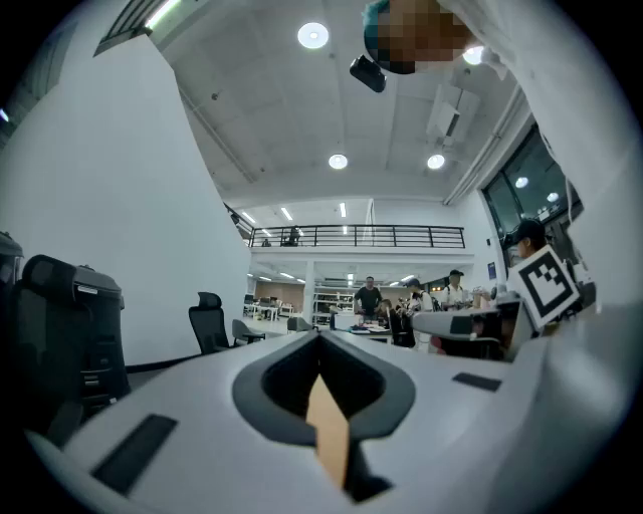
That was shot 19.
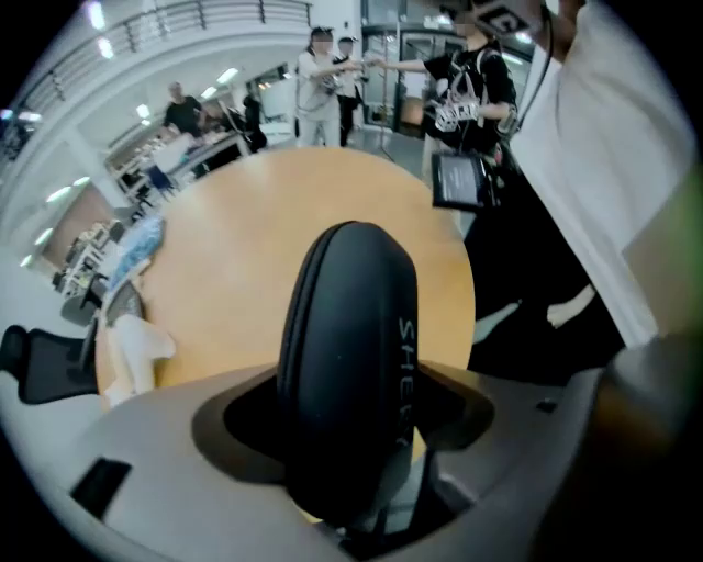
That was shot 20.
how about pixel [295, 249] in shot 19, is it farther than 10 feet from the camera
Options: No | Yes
Yes
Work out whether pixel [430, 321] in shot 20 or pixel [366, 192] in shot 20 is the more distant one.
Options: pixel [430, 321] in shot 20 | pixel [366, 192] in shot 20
pixel [366, 192] in shot 20
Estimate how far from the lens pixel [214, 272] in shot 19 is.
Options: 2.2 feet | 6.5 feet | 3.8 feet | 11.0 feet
6.5 feet
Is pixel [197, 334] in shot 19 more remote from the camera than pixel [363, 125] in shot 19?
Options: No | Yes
No
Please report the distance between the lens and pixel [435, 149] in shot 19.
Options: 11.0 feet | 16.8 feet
11.0 feet
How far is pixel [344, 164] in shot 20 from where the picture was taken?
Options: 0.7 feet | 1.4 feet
1.4 feet
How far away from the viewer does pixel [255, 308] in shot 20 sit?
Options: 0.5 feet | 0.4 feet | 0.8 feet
0.8 feet
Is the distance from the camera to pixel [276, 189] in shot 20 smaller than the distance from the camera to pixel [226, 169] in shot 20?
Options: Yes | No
Yes
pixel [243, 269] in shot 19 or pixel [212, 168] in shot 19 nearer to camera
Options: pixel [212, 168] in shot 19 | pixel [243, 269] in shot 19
pixel [243, 269] in shot 19
